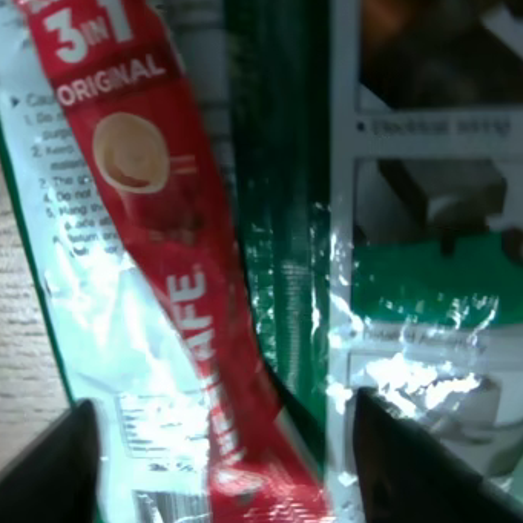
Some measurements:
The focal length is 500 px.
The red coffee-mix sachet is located three inches from the end effector's fingertips.
